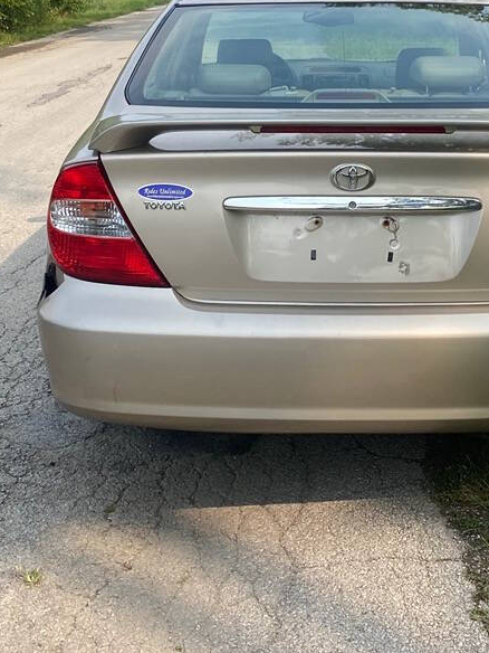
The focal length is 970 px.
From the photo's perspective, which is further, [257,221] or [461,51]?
[461,51]

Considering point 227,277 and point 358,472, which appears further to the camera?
point 358,472

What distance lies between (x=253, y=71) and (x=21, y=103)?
32.5ft

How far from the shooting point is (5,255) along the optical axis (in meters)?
5.82

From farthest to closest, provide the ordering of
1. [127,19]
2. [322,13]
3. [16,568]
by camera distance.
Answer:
[127,19] → [322,13] → [16,568]

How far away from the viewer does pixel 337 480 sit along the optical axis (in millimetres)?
3307

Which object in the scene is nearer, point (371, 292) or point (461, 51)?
point (371, 292)

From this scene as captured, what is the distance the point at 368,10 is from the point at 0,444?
2065mm

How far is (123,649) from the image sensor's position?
2561 millimetres

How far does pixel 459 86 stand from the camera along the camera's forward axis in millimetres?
3038

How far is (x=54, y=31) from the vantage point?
98.1 ft

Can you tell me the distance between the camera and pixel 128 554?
297 cm

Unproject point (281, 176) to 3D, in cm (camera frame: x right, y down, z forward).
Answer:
(10, -39, 250)

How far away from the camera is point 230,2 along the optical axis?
11.7 ft

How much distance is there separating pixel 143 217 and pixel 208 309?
30 cm

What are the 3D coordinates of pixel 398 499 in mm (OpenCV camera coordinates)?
(496, 546, 3181)

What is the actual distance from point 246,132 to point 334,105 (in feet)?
1.11

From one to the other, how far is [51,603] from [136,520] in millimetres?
444

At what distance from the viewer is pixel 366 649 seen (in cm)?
251

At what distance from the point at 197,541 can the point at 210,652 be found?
1.68 ft

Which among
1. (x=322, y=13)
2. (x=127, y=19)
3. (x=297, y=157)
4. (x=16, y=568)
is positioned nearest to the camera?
(x=297, y=157)

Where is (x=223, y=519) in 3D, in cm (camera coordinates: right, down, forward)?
(-6, 58, 312)

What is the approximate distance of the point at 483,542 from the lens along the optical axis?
114 inches
